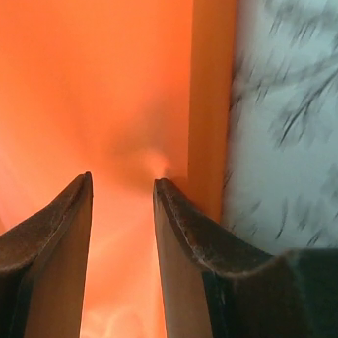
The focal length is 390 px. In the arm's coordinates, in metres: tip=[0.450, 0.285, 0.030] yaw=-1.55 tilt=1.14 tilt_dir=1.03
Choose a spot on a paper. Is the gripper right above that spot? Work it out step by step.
Paper: at (76, 48)
Going straight down, the gripper lands at: (134, 182)
Error right in the picture ≈ -0.027 m
Error up in the picture ≈ 0.049 m
Picture right, in the arm's axes = (cos(yaw), sin(yaw)) = (cos(-1.55), sin(-1.55)) = (0.021, -1.000)
Picture up, in the arm's axes = (-sin(yaw), cos(yaw)) = (1.000, 0.021)
Move = error right × picture right + error up × picture up = -0.027 × (0.021, -1.000) + 0.049 × (1.000, 0.021) = (0.048, 0.028) m
Goal = tip + move = (0.450, 0.285) + (0.048, 0.028) = (0.498, 0.313) m
Distance to move = √(0.048² + 0.028²) = 0.056 m
Lined up (within 0.02 m)? 0.056 ≥ 0.02, so no
